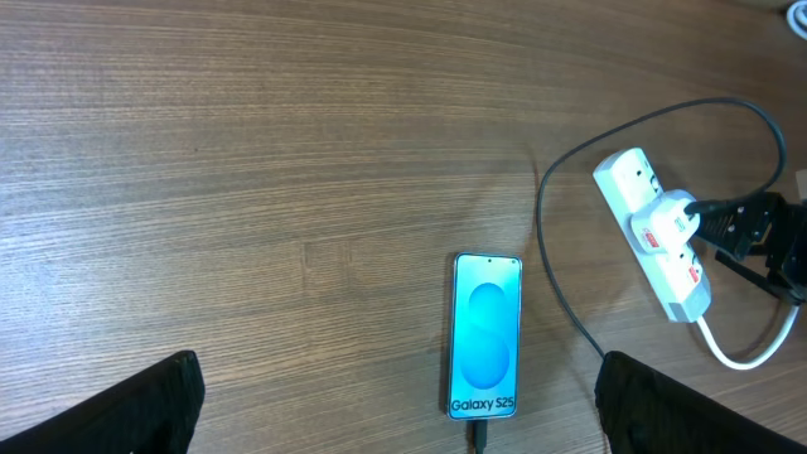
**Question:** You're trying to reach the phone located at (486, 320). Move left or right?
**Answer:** Right

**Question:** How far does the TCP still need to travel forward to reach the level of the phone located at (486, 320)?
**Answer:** Approx. 22.3 centimetres

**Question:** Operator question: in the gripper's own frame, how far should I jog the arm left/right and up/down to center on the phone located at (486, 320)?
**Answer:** 7.4 centimetres right, then 16.4 centimetres down

